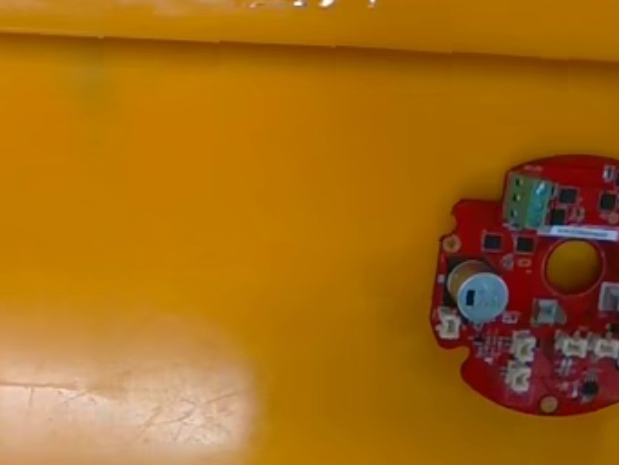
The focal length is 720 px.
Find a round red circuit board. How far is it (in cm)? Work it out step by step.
Pixel: (543, 347)
Opposite edges: (552, 413), (585, 157)
Apparent size = √((585 − 552)² + (413 − 157)²) = 258 px
Actual size ≈ 9.0 cm
Distance = focal length × actual size ÷ apparent size = 720 × 9.0 ÷ 258 = 25.1 cm
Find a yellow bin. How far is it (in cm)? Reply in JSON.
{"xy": [180, 73], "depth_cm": 22.1}
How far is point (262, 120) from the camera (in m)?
0.23
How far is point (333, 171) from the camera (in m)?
0.23
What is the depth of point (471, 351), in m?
0.24
